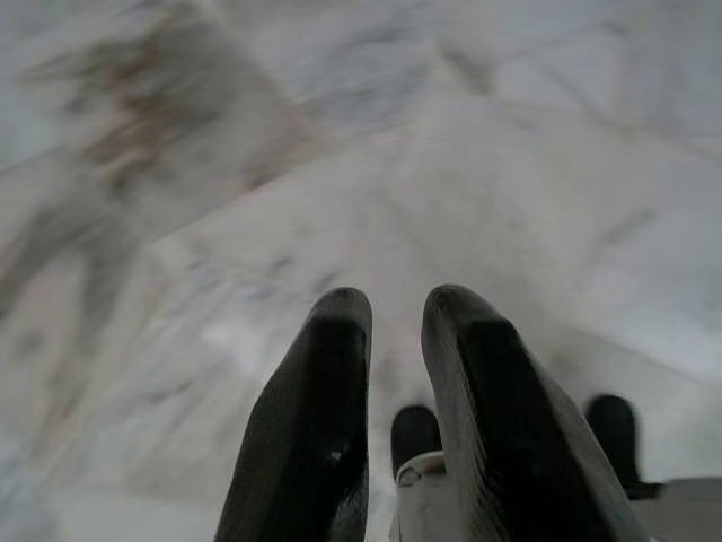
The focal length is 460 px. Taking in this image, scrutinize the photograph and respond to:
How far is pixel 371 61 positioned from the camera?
2.871ft

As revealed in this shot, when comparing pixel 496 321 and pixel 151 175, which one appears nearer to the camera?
pixel 496 321

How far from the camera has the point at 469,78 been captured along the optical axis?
86.9 cm

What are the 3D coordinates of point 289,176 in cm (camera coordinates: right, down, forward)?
(-14.3, -17.8, 85.4)

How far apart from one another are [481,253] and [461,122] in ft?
0.853

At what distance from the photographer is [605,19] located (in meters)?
0.880

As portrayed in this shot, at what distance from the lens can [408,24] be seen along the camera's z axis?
0.881 meters

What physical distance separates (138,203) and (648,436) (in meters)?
0.941

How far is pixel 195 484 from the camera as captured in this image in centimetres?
70.2

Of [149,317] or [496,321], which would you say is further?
[149,317]

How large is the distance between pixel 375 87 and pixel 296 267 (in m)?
0.376

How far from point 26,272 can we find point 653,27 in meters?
1.290

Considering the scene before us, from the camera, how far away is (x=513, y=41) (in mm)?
878

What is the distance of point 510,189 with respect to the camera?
2.732ft

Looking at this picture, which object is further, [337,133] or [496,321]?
[337,133]

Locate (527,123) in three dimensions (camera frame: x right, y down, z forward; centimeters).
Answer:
(30.3, -28.0, 86.0)

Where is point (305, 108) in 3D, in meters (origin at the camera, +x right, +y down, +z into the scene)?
(-0.117, -0.311, 0.871)

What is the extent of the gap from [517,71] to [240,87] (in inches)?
20.95

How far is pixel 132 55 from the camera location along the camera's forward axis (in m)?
0.898

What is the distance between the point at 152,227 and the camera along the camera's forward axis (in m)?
0.854
